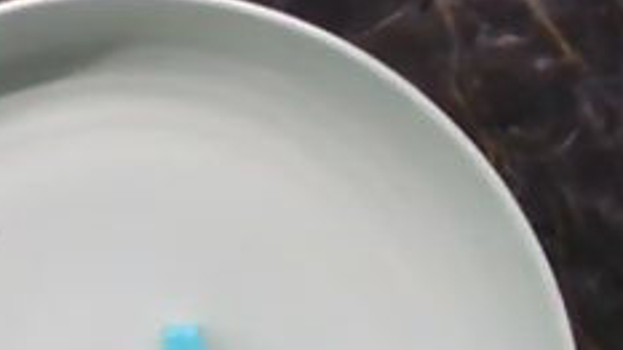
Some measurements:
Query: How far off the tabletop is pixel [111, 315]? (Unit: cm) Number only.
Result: 0.0
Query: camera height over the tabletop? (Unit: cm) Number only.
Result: 28.9
